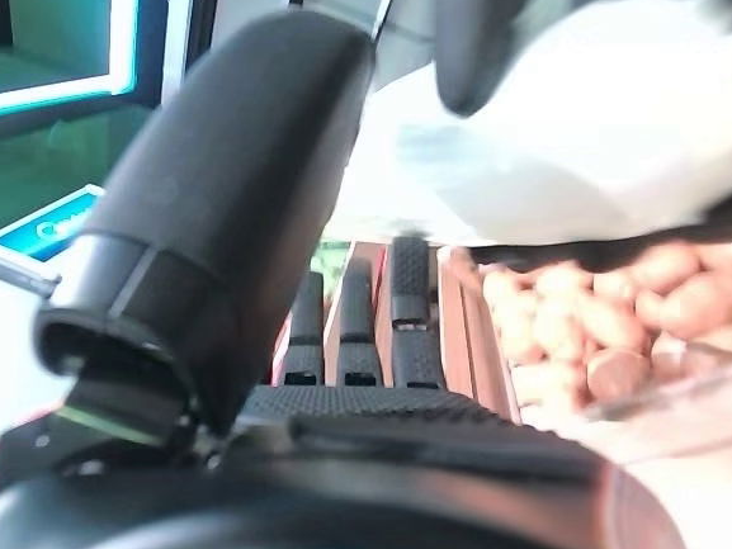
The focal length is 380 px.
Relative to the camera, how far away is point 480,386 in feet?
1.780

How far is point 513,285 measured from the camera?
2.242ft

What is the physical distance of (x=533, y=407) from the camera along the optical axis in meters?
0.538

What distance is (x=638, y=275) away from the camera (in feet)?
1.606
